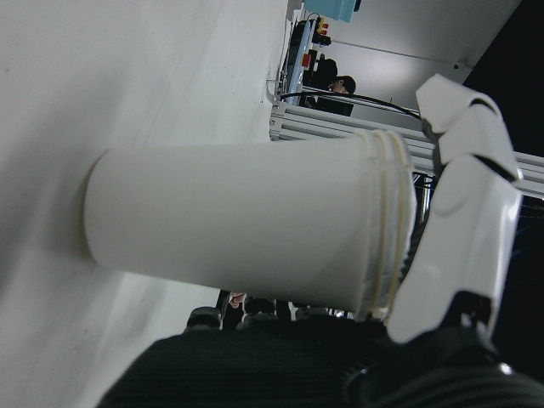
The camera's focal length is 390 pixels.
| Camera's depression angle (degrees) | 4 |
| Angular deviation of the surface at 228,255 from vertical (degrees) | 10 |
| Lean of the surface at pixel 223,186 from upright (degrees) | 14 |
